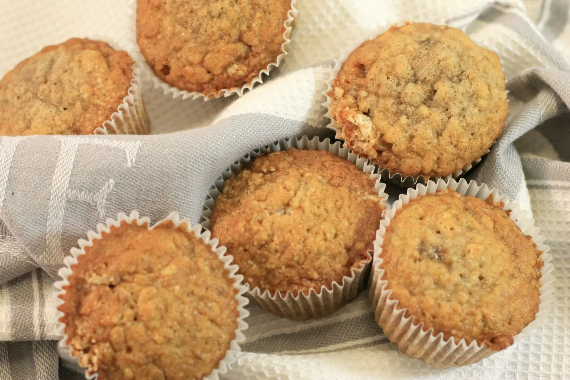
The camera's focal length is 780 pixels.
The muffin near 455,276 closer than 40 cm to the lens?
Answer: yep
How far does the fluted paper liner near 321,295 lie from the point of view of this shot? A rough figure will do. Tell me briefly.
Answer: Looks like 30 cm.
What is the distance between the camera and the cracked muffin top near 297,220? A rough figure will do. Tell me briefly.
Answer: Estimated at 29 cm.
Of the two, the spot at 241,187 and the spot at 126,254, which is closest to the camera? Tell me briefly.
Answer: The nearer one is the spot at 126,254.
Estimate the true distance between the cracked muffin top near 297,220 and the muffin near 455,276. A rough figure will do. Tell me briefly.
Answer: roughly 6 cm
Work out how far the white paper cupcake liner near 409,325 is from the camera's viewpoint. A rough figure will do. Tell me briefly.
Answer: Close to 28 cm.
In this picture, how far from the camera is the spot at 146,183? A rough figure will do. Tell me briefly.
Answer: Looks like 29 cm.
